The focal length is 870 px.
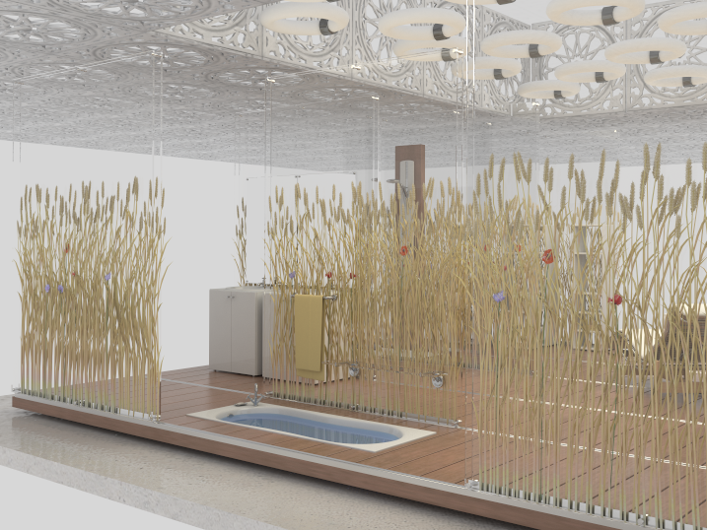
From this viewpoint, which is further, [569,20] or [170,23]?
[170,23]

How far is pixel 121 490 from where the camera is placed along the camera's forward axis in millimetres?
5220

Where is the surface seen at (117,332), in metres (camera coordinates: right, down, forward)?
(-1.71, 0.49, 6.30)

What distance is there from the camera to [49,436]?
6.35m

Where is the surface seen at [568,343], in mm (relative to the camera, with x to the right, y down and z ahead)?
(1016, 370, 4203)

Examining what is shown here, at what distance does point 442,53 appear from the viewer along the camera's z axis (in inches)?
238

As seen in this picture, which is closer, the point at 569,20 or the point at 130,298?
the point at 569,20

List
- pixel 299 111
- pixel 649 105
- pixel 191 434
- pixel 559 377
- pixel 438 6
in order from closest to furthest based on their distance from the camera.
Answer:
pixel 649 105, pixel 559 377, pixel 191 434, pixel 299 111, pixel 438 6

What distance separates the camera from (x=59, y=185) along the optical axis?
265 inches

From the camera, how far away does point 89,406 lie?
6.52 meters

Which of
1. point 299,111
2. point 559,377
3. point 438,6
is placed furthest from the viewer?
point 438,6

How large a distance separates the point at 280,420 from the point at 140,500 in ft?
5.03

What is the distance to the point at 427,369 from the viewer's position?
20.3ft

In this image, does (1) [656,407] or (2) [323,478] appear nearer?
(1) [656,407]

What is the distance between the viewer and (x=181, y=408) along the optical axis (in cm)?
664

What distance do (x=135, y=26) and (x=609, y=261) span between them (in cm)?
377

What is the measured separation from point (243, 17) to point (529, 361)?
4091 mm

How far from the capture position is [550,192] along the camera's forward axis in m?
4.24

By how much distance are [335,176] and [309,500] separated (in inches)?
104

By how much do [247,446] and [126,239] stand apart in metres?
1.78

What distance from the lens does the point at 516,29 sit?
14.2 ft

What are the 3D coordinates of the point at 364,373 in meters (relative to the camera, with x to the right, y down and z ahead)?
(0.08, 0.80, 6.51)

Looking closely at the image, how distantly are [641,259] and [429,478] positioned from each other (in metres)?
1.67
